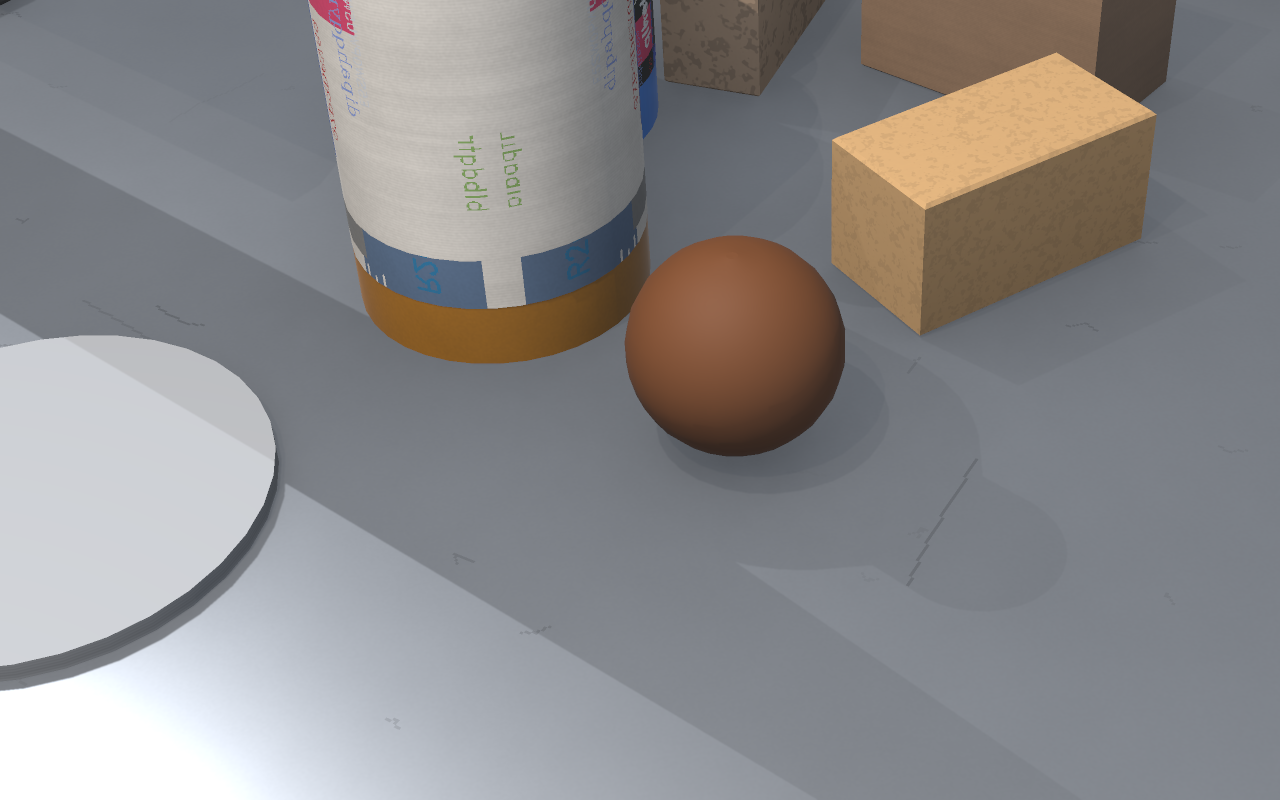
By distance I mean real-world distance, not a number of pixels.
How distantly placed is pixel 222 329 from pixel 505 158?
0.291 ft

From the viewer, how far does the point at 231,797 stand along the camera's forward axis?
0.34 meters

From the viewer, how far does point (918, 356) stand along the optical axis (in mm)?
425

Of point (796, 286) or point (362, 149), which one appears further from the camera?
point (362, 149)

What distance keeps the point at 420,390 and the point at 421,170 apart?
0.05 meters

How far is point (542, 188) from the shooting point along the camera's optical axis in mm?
406

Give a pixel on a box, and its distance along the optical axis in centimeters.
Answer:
(989, 190), 41.6 centimeters

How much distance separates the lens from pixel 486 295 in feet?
1.38

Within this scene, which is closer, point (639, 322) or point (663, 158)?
point (639, 322)

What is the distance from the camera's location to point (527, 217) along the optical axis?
0.41 meters

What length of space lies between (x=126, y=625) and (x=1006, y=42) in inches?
9.94

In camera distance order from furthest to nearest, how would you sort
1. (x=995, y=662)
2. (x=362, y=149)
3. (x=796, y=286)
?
(x=362, y=149) → (x=796, y=286) → (x=995, y=662)

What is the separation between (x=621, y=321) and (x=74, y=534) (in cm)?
12.6

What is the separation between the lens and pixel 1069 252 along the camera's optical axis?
441mm

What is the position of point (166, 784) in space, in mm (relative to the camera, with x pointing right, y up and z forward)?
(-82, -67, 345)

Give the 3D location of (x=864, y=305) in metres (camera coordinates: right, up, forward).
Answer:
(0.050, 0.021, 0.440)

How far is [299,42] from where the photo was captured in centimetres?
54.7

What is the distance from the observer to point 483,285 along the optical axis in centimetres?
41.8
